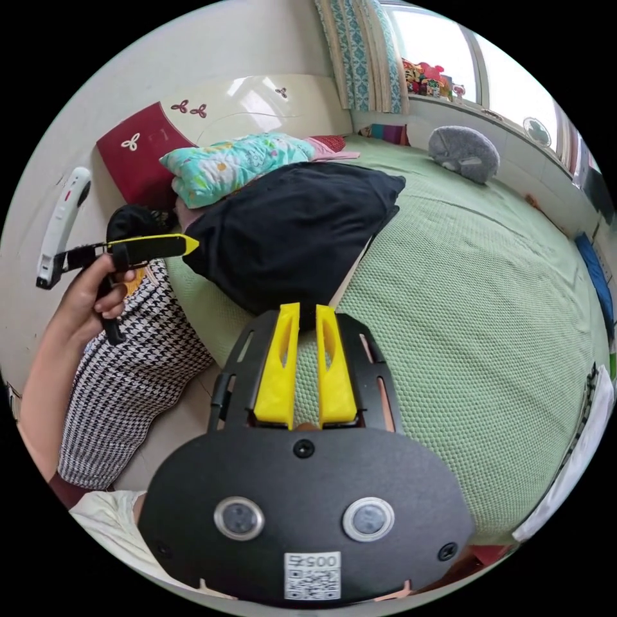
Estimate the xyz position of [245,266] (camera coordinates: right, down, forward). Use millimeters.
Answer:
(-86, -63, 231)

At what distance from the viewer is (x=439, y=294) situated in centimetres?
22.9

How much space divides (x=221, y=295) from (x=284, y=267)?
5.84 inches

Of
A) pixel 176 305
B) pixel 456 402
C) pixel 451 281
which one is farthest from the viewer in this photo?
pixel 176 305

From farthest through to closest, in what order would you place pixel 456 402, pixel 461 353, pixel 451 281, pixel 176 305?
pixel 176 305, pixel 451 281, pixel 461 353, pixel 456 402

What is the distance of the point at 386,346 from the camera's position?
0.687 ft

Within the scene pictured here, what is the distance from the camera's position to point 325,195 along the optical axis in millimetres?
244

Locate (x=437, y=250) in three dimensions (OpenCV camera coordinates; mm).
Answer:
(237, -114, 270)

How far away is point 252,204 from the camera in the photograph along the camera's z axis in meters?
0.25

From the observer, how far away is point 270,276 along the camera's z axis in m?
0.23

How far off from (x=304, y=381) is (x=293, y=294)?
10.7cm

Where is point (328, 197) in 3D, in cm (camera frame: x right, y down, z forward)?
(3.0, -17.8, 24.3)

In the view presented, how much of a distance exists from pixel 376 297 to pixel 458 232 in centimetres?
29.0

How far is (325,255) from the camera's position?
0.23 m

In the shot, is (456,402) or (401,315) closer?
(456,402)

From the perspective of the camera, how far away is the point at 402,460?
0.131 ft

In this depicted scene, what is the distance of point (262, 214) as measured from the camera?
0.24 m

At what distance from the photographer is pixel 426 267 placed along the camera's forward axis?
0.26 m

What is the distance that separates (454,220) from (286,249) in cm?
41.9

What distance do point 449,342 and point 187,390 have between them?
2.983ft

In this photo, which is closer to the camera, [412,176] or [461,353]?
[461,353]

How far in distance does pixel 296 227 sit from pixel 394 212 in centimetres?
24.8

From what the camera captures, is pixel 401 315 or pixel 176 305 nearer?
pixel 401 315
